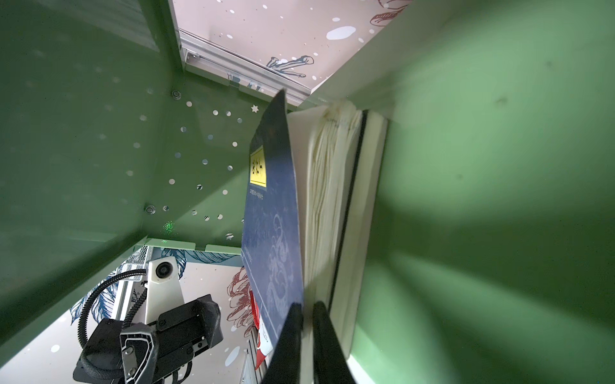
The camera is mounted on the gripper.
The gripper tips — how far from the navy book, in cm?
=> Approximately 5.8 centimeters.
